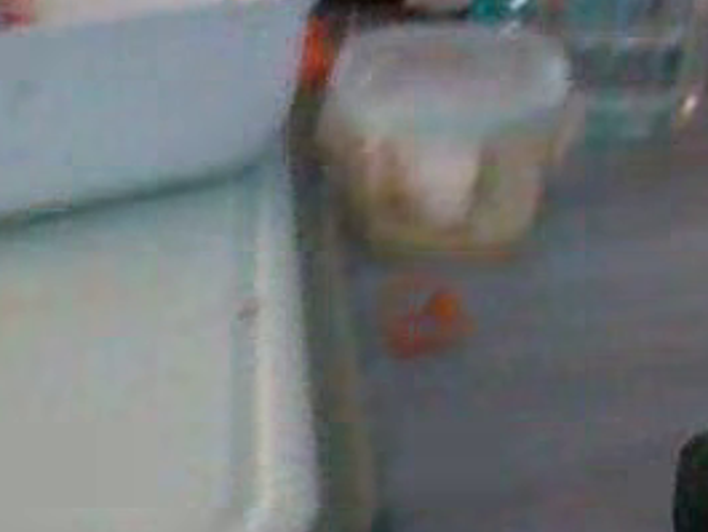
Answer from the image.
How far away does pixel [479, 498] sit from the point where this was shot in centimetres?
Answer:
approx. 21.1cm
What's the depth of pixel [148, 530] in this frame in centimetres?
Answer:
approx. 16.8cm
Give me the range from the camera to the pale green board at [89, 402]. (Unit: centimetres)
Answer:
approx. 20.3cm
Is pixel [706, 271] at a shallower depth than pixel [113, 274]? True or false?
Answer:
false
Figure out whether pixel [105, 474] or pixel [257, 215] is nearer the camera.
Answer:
pixel [105, 474]
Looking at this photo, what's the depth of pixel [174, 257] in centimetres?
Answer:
approx. 26.3cm
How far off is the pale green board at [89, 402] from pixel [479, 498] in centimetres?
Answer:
approx. 7.8cm
